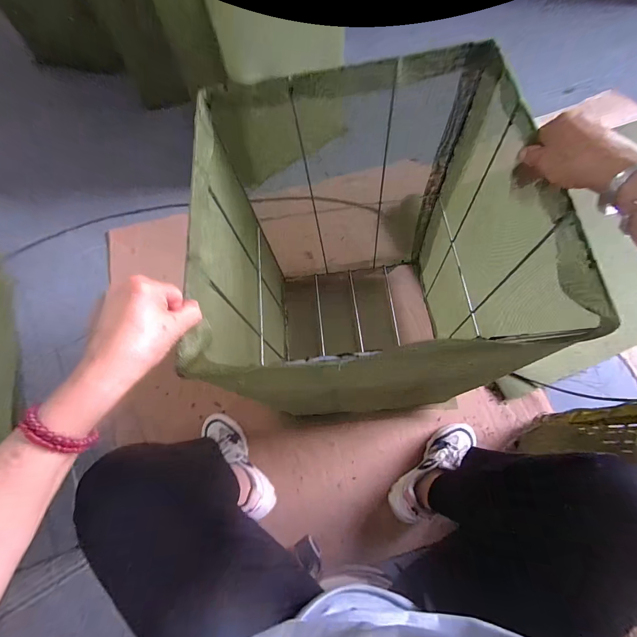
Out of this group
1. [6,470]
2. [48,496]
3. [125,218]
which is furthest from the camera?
[125,218]

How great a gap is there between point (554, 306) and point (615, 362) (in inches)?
26.81

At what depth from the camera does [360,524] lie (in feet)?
2.402

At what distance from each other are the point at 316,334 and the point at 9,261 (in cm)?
102.4

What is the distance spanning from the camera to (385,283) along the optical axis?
0.888 meters

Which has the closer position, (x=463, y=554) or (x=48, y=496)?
(x=48, y=496)

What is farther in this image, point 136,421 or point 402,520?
point 136,421

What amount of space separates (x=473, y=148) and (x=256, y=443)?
76.0cm

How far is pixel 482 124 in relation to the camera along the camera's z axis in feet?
1.552

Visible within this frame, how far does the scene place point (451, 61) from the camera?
0.432m

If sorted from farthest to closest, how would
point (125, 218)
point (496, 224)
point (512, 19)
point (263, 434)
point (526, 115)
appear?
point (512, 19) > point (125, 218) > point (263, 434) > point (496, 224) > point (526, 115)

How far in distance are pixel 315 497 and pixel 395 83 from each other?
0.830 metres

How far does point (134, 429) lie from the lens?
32.06 inches

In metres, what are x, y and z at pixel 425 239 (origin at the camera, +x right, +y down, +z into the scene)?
(0.266, -0.197, 0.795)

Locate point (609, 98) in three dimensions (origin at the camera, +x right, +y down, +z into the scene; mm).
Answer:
(1104, -837, 1214)

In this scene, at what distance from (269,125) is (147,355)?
0.984 meters

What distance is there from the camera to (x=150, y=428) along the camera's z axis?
32.28 inches

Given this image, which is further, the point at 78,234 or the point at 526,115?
the point at 78,234

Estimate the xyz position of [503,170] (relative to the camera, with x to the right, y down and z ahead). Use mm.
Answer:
(249, -200, 431)

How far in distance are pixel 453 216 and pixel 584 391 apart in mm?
609

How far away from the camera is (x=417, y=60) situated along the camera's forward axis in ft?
1.399

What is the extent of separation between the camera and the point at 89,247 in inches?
47.74

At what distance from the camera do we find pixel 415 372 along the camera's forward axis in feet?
2.395
